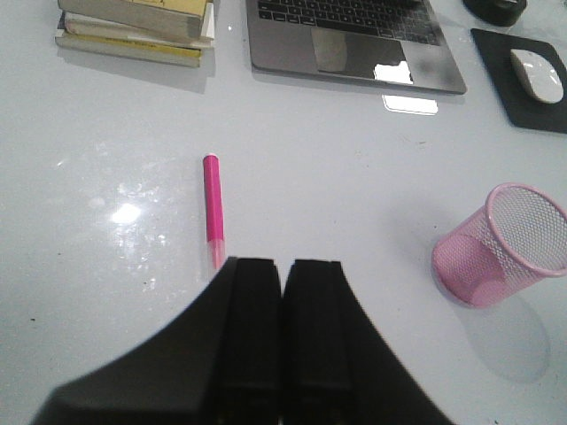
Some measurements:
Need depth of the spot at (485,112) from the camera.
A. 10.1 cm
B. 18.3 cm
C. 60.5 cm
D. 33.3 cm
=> C
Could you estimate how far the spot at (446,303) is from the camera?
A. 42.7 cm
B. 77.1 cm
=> A
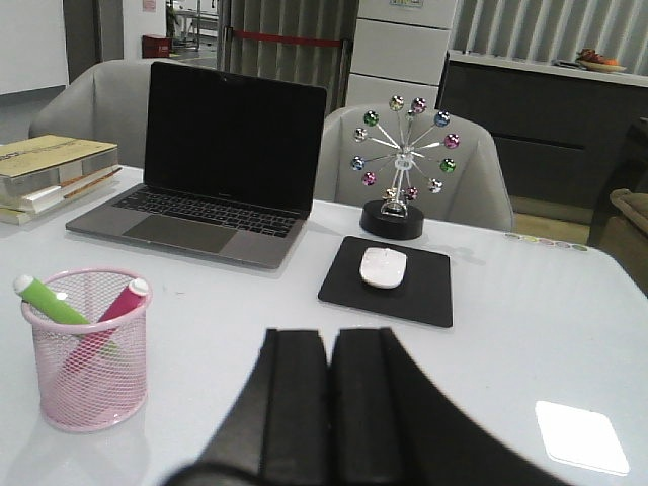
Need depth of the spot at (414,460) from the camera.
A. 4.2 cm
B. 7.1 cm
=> B
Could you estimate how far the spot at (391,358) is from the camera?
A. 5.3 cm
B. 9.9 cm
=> B
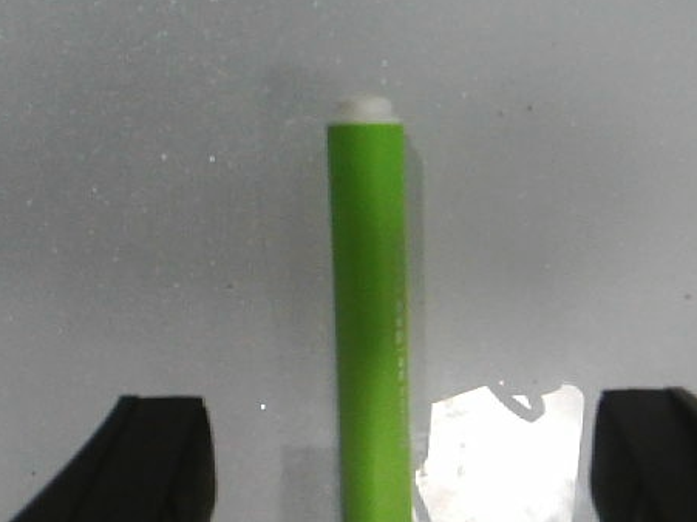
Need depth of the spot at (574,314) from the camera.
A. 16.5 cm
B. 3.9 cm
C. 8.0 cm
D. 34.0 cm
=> A
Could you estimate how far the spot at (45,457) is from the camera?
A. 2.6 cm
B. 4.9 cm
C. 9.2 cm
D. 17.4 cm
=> D
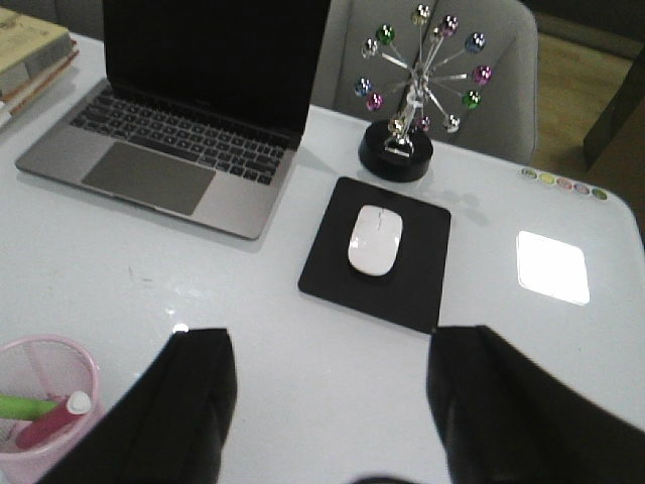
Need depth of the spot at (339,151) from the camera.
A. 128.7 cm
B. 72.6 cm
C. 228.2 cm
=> B
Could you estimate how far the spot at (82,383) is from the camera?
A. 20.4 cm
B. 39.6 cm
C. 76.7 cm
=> B
